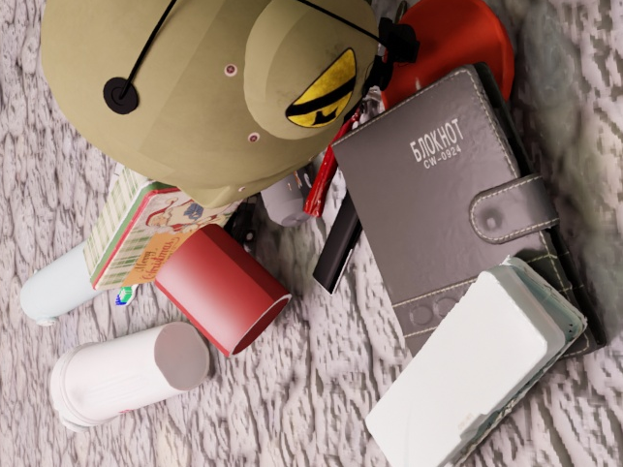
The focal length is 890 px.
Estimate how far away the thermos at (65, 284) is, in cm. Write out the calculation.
Opposite edges: (23, 311), (89, 269)
Physical size parallel to the image plane ~ 9.8 cm
Size in the image = sqrt((89 - 23)**2 + (311 - 269)**2) = 78 px
Distance from the camera = focal length * physical size / size in the image = 890 * 9.8 / 78 = 111.8 cm
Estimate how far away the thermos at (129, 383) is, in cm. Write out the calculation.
Opposite edges: (51, 400), (205, 341)
Physical size parallel to the image plane ~ 18.1 cm
Size in the image = sqrt((205 - 51)**2 + (400 - 341)**2) = 165 px
Distance from the camera = focal length * physical size / size in the image = 890 * 18.1 / 165 = 97.6 cm
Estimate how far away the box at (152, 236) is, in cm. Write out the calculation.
Opposite edges: (111, 185), (228, 219)
Physical size parallel to the image plane ~ 11.6 cm
Size in the image = sqrt((228 - 111)**2 + (219 - 185)**2) = 122 px
Distance from the camera = focal length * physical size / size in the image = 890 * 11.6 / 122 = 84.6 cm
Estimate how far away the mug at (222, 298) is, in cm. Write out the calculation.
Opposite edges: (177, 249), (262, 332)
Physical size parallel to the image plane ~ 11.2 cm
Size in the image = sqrt((262 - 177)**2 + (332 - 249)**2) = 119 px
Distance from the camera = focal length * physical size / size in the image = 890 * 11.2 / 119 = 83.8 cm
